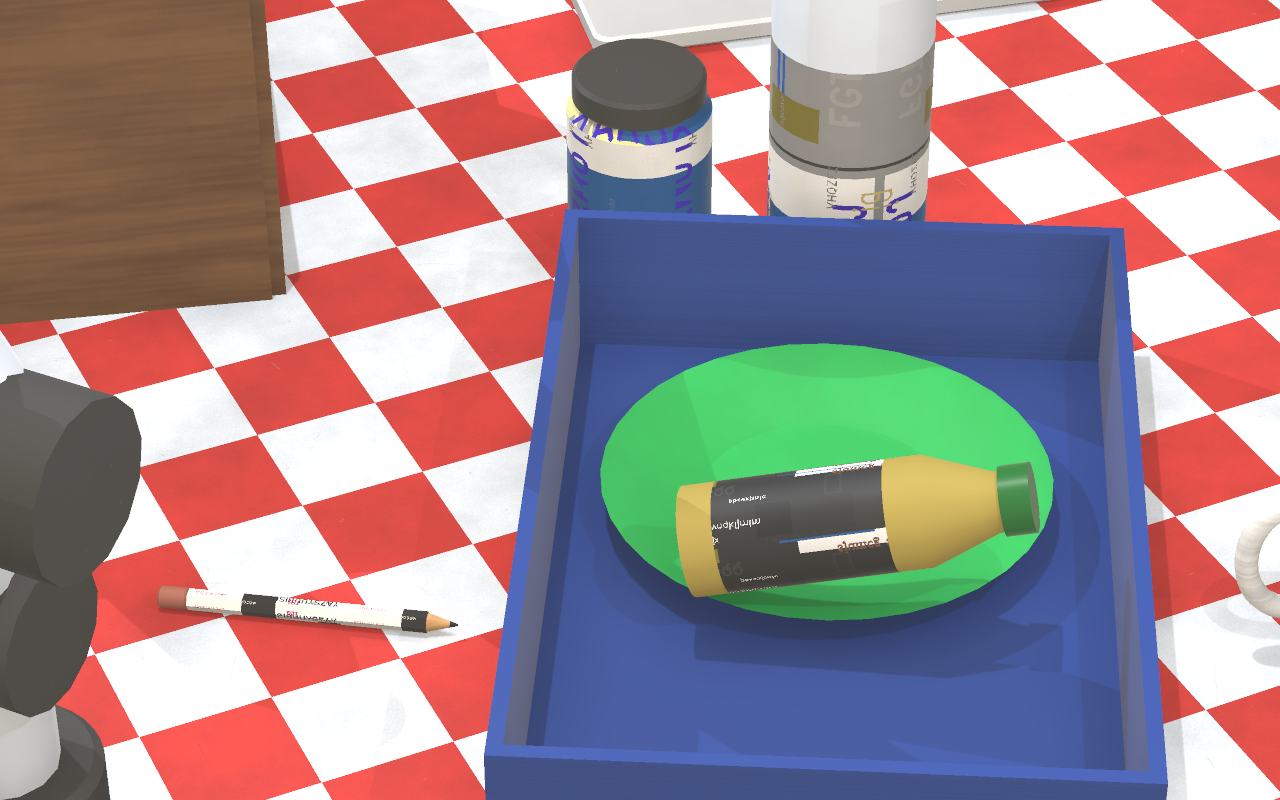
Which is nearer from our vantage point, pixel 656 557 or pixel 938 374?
pixel 656 557

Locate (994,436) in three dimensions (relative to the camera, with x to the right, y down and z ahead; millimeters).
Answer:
(161, 17, 1620)

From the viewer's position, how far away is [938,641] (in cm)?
152.6

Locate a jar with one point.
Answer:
(639, 129)

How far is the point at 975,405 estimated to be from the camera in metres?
1.64

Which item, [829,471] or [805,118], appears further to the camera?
[805,118]

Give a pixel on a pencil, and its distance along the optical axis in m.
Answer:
(300, 609), 1.537 m

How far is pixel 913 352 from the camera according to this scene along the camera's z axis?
5.560 feet

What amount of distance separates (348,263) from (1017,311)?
335 millimetres

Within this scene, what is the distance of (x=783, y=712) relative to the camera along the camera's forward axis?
4.888ft

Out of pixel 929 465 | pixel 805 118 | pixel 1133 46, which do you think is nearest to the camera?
pixel 929 465

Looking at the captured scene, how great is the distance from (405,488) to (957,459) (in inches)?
9.88

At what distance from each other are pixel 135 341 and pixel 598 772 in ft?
1.47

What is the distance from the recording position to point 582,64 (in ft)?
5.62

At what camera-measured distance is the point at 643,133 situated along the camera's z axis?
1.69m

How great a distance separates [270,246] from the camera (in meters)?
1.73

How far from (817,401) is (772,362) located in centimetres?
2.9

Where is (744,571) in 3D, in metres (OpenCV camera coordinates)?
(0.044, 0.072, 1.490)

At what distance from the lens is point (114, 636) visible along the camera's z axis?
5.037 feet
